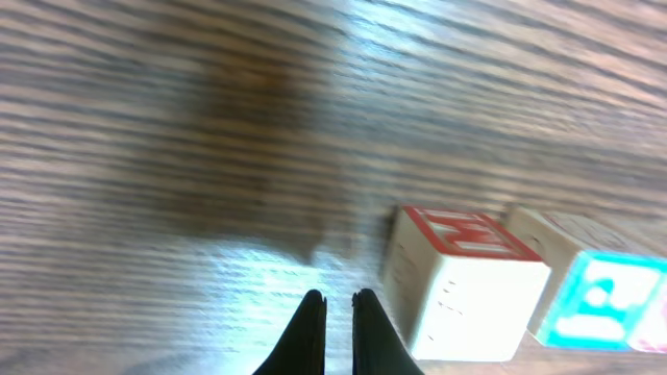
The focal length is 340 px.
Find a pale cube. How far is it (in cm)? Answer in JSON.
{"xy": [464, 303], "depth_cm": 8.2}
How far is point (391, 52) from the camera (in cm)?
8.9
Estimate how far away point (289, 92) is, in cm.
8.9
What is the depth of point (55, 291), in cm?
10.0
